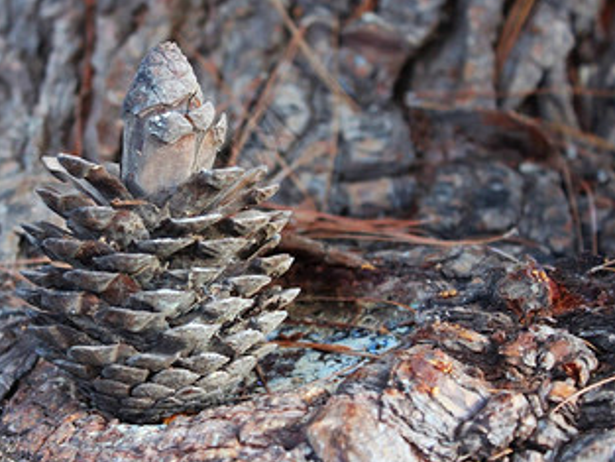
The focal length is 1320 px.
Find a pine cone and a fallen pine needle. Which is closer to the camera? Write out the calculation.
Pine cone: at (158, 260), depth ~ 33.3 cm
Fallen pine needle: at (325, 348), depth ~ 36.9 cm
Depths: 33.3 < 36.9
Answer: pine cone
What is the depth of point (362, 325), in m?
0.38
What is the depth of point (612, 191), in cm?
46.8
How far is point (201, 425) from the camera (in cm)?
33.1
